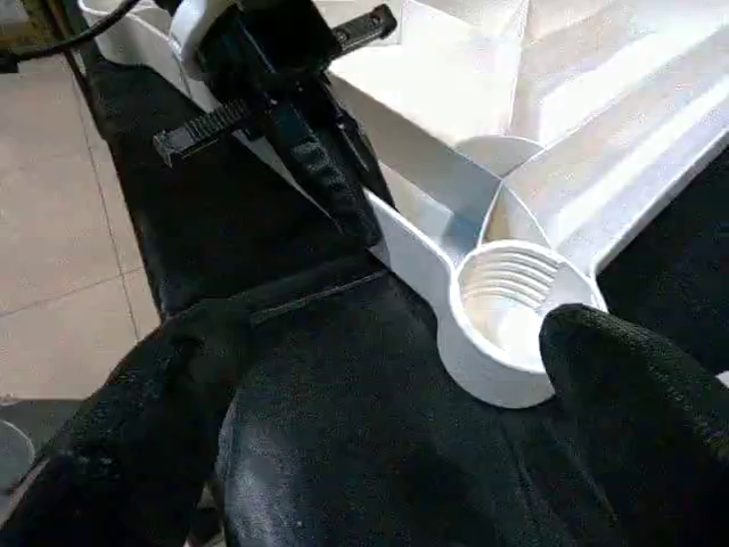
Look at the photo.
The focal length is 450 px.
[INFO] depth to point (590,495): 16.8 centimetres
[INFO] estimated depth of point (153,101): 31.4 centimetres
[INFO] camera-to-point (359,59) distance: 36.0 centimetres
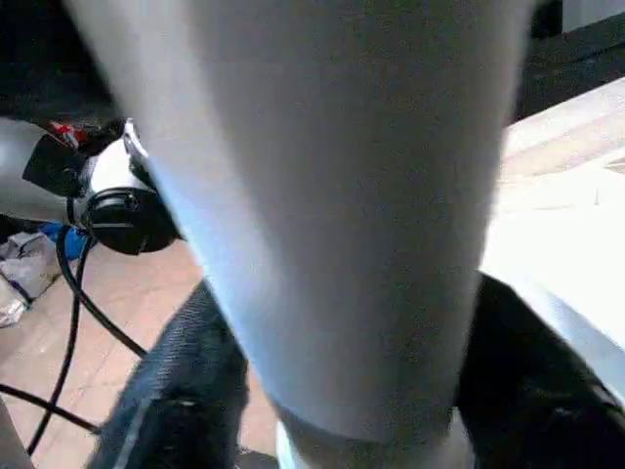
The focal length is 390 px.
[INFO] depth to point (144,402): 6.1 centimetres
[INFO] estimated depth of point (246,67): 3.6 centimetres
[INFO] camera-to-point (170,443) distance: 5.8 centimetres
